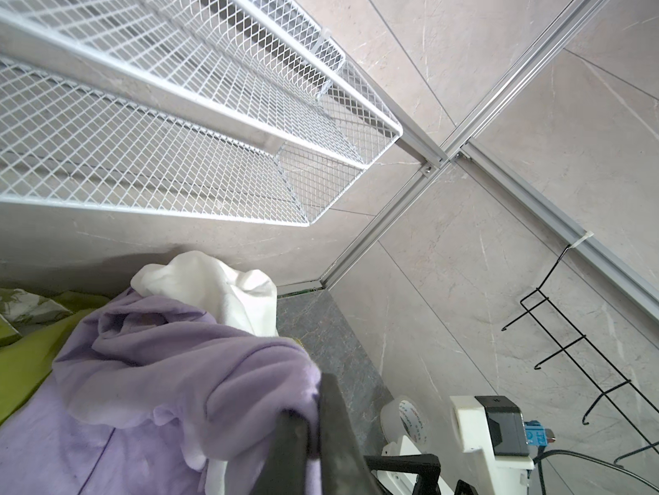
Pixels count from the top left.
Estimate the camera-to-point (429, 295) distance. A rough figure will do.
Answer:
Approximately 26 inches
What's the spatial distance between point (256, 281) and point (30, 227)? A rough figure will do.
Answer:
Approximately 9 inches
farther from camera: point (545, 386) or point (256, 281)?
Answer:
Point (545, 386)
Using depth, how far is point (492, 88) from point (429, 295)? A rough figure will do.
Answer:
Approximately 16 inches
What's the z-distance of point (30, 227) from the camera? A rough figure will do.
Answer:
Approximately 10 inches
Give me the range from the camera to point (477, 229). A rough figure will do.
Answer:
Approximately 24 inches
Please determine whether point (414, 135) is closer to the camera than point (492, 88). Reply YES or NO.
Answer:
YES
